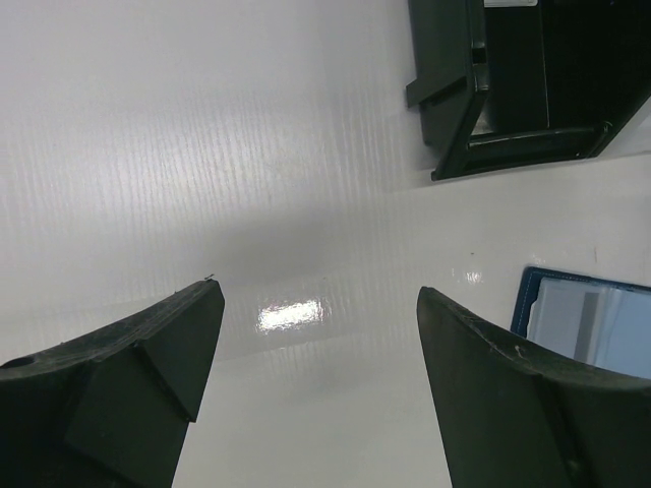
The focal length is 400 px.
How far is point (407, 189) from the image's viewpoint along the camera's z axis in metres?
0.269

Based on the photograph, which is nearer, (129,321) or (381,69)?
(129,321)

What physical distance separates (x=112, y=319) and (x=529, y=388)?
0.782 ft

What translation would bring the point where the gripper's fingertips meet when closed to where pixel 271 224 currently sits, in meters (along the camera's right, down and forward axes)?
(-0.032, -0.031, 0.102)

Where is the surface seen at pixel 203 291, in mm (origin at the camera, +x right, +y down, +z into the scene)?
(-41, 14, 131)

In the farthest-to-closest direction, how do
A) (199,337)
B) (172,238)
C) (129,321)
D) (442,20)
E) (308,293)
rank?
(308,293) > (172,238) > (442,20) > (199,337) > (129,321)

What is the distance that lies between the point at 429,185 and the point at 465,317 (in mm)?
180

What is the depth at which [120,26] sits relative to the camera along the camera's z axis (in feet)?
0.731

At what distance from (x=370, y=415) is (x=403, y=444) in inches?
1.42

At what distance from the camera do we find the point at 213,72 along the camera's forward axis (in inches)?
9.27

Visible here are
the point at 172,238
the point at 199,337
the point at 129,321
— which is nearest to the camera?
the point at 129,321

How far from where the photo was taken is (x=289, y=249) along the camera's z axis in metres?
0.256

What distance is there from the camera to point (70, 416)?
65 millimetres

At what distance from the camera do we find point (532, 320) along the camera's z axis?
0.297 metres

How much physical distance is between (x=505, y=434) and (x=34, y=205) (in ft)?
0.839

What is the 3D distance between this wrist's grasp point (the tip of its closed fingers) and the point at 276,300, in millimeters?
113

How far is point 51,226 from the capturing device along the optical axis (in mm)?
225

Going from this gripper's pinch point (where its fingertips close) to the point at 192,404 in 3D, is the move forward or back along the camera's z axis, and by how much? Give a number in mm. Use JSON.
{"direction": "back", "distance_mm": 29}

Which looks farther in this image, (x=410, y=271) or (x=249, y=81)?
(x=410, y=271)

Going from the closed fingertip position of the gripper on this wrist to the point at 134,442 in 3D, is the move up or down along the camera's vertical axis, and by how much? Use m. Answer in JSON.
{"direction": "down", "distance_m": 0.026}

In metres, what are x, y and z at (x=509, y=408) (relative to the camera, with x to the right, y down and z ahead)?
(0.032, 0.029, 0.071)

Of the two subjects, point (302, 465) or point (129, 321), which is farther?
point (302, 465)

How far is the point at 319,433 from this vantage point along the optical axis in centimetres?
27.3

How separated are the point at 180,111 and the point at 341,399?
212mm

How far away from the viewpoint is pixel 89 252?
0.230 meters

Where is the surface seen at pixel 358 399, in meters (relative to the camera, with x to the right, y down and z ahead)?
(0.020, 0.105, 0.276)

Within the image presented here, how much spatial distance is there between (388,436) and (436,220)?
0.520ft
